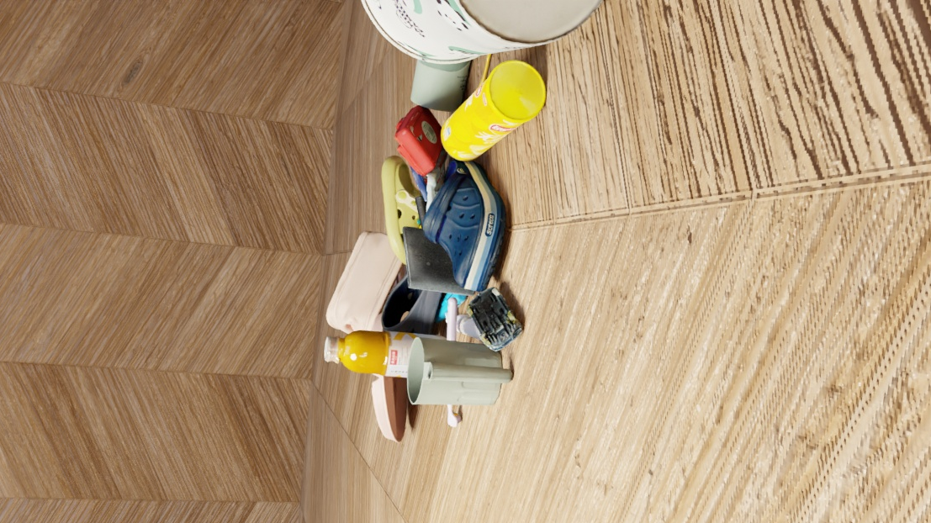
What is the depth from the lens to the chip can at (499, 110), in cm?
97.5
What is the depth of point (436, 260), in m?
1.099
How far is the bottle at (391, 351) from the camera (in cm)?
115.7
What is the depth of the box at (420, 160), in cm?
118.2
